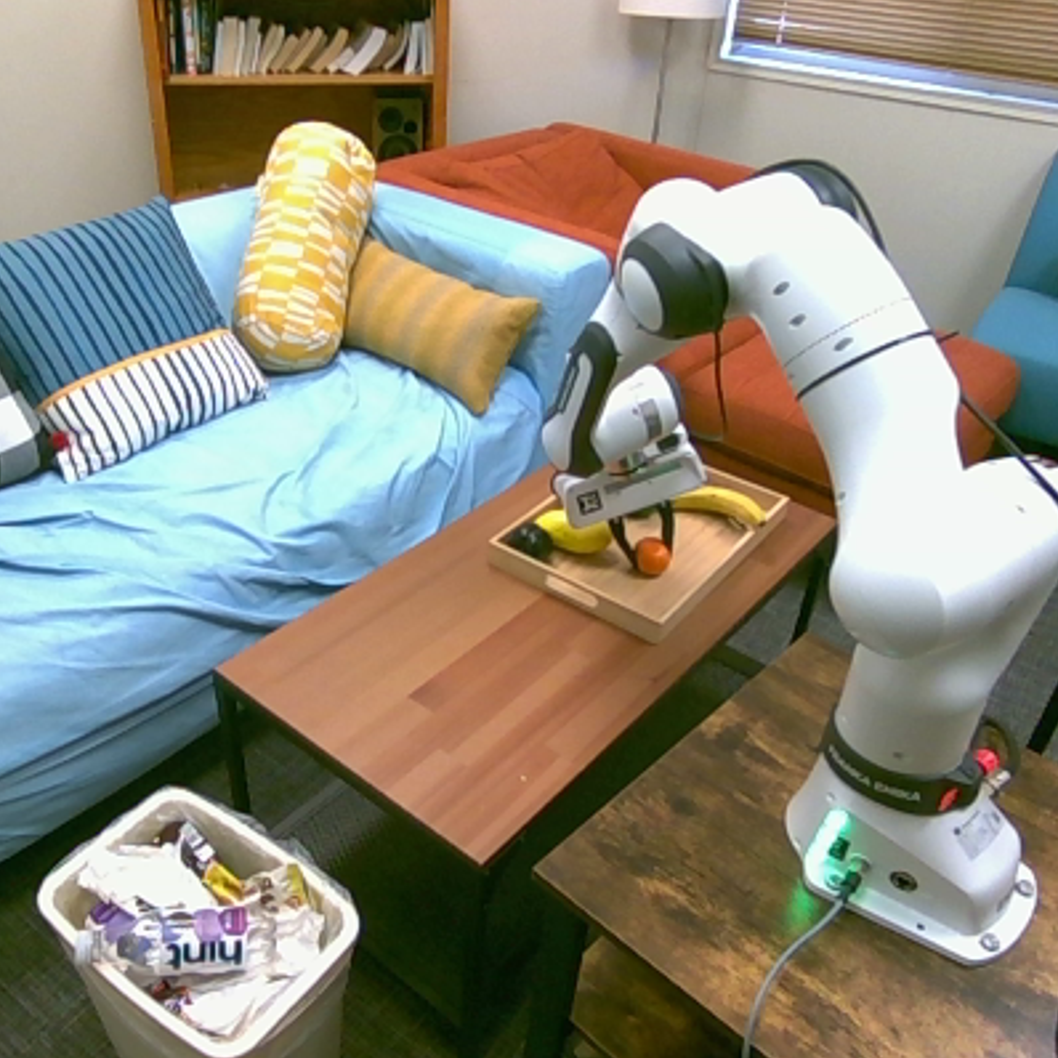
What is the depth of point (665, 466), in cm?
143.6
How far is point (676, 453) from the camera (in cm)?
141.5
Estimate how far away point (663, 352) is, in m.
1.125
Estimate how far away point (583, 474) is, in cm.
128.8
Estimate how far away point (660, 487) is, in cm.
144.7
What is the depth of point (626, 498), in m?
1.453
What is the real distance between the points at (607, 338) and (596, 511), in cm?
37.5
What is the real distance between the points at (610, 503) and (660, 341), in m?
0.379
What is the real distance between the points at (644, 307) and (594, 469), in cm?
23.8
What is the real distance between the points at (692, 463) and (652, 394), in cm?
19.0
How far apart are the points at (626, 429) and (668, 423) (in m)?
0.063
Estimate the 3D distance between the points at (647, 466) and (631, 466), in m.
0.039
